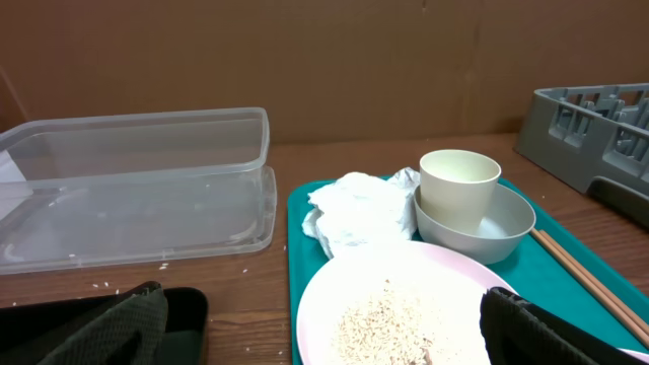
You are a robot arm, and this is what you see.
[request] How do pixel x=17, y=218 and pixel x=634, y=133 compare, which is closer to the camera?
[reply] pixel x=17, y=218
[request] I'd like the distance from the camera to pixel x=399, y=233. (in cm)
[reply] approx. 35.8cm
[request] Checking: how far is pixel x=601, y=271 from pixel x=329, y=230 (cm)?
[reply] approx. 26.6cm
[request] Need depth of pixel x=601, y=271 from the camera. (in cm)
[reply] approx. 31.2cm
[request] the depth at pixel x=155, y=306 (cm)?
[reply] approx. 9.0cm
[request] Pixel x=17, y=218 from pixel x=99, y=326, distance (cm)?
[reply] approx. 34.8cm
[request] What's the front-to-back distance from pixel x=99, y=326 to pixel x=329, y=230, relative to the camera (cm)?
[reply] approx. 27.5cm
